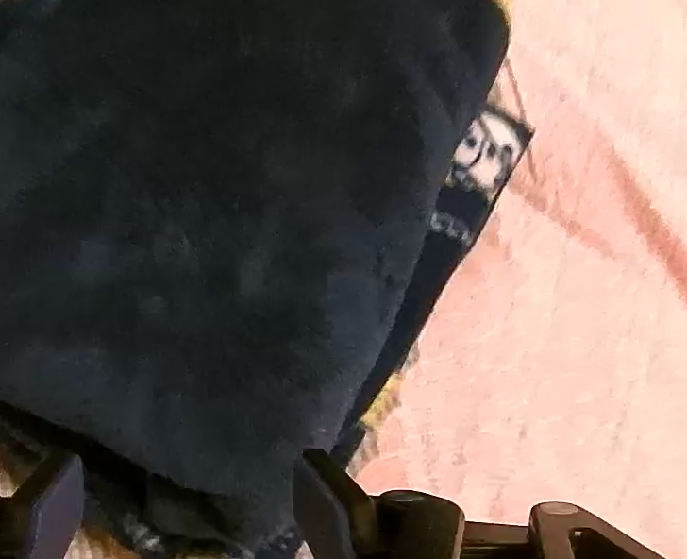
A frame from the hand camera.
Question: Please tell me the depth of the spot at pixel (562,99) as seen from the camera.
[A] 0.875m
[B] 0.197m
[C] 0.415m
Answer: C

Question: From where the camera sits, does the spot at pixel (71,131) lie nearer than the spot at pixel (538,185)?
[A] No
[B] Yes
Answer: B

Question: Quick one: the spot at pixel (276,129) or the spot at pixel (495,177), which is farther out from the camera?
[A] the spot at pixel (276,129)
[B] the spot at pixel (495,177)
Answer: B

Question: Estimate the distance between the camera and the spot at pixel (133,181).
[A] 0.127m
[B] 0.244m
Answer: B

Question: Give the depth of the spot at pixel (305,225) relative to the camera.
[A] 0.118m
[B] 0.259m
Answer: B

